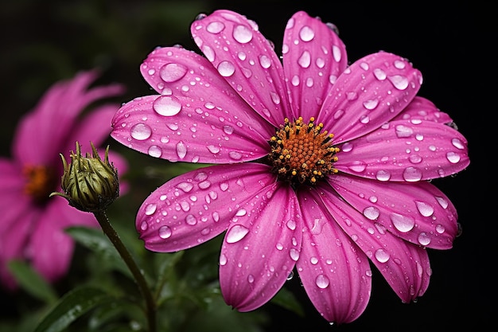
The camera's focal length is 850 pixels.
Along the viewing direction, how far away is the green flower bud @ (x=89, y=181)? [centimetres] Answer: 16.5 centimetres
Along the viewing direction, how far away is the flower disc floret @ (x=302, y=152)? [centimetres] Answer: 19.2 centimetres
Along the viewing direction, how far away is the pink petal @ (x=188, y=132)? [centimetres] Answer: 16.8 centimetres
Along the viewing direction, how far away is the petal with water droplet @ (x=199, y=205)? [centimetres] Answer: 16.4 centimetres
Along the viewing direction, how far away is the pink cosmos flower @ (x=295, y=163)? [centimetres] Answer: 18.9 centimetres
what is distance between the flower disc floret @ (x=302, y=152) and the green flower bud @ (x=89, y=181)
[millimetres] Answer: 51 millimetres
